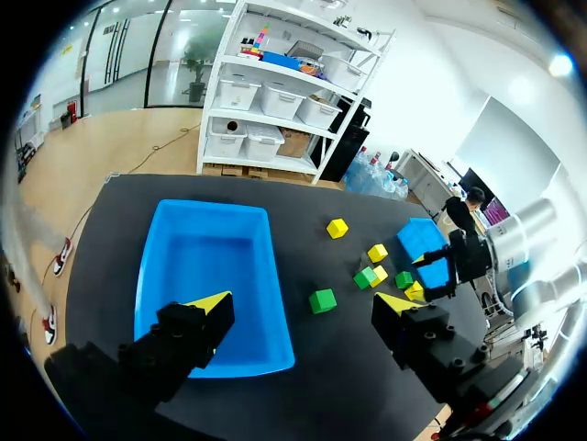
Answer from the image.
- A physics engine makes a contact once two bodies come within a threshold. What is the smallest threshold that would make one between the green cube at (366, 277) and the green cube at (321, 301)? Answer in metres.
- Around 0.084 meters.
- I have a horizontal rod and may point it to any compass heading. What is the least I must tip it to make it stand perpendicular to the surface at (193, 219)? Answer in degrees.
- Around 1 deg.
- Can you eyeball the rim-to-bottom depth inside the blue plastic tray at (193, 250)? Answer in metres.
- Around 0.068 meters.
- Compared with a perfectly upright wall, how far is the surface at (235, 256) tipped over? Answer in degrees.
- Around 89 deg.
